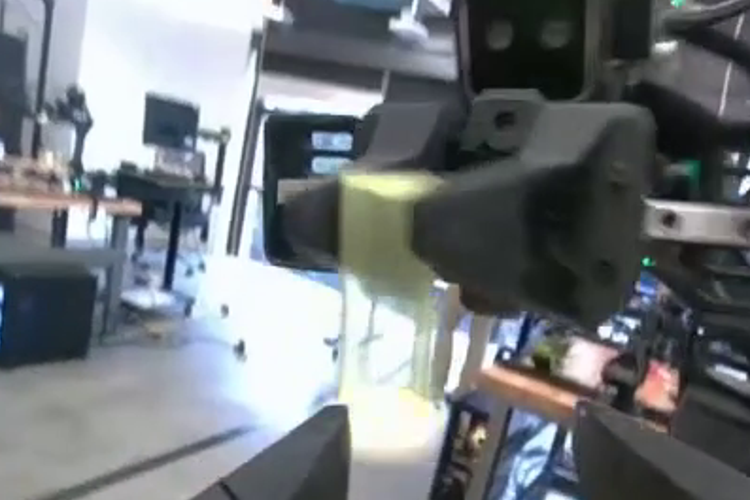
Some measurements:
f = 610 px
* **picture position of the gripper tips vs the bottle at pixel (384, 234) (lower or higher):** lower
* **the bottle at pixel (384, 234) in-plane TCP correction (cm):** 1.4 left, 3.0 up
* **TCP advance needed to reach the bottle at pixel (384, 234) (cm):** 2.7
